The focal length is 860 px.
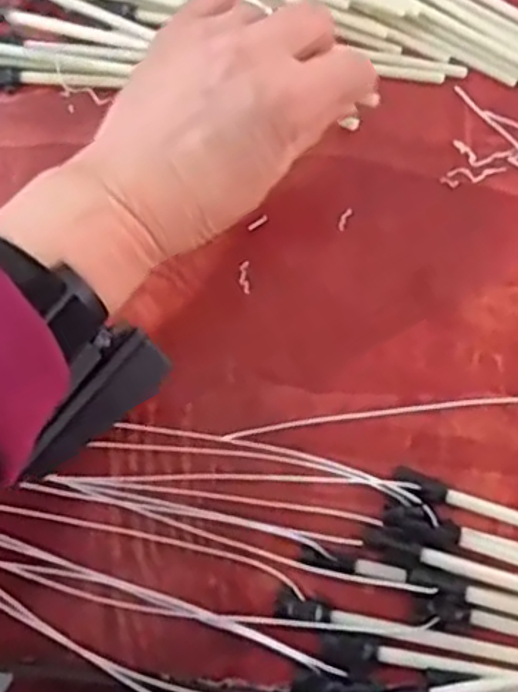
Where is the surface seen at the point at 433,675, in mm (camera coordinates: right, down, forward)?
(69, 130, 361)

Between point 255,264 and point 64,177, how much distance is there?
12.1 cm

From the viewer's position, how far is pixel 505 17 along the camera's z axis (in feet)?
1.475

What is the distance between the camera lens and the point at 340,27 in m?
0.441

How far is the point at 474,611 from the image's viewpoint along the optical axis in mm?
371

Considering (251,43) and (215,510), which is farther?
(215,510)

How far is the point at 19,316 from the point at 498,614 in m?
0.231

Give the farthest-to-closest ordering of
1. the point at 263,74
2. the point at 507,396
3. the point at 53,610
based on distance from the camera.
the point at 507,396 → the point at 53,610 → the point at 263,74

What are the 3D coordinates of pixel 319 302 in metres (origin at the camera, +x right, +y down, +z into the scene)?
(0.028, -0.021, 0.405)

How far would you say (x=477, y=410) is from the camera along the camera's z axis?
0.405 meters

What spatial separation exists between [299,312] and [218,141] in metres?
0.114

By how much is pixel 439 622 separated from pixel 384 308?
0.137 meters

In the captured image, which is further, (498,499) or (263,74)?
(498,499)

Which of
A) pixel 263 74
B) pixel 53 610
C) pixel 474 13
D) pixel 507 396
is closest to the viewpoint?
pixel 263 74

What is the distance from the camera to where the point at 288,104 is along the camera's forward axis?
0.306m

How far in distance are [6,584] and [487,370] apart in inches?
9.16

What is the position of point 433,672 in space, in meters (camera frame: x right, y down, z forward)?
(0.069, 0.129, 0.362)

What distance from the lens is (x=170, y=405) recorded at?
1.299ft

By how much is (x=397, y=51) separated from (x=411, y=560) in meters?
0.252

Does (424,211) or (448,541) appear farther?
(424,211)

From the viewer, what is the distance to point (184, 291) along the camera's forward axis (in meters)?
0.409

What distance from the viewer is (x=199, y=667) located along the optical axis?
0.370 metres

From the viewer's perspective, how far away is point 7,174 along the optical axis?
0.419m
